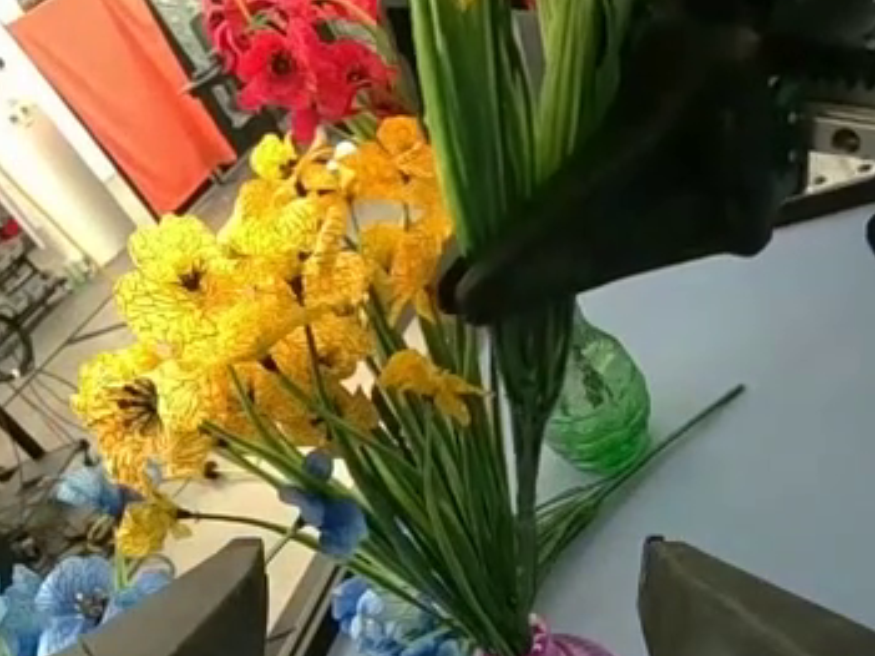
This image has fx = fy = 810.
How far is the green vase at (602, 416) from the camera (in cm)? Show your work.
Actual size ≈ 8.5 cm
Edges: (589, 472), (620, 344)
Size in the image = √((620 - 589)² + (472 - 344)²) = 132 px
Distance from the camera = focal length · actual size / size in the image = 810 · 8.5 / 132 = 52.2 cm
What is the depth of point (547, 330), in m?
0.205
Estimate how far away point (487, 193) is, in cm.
18.4
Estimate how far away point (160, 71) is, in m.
5.418
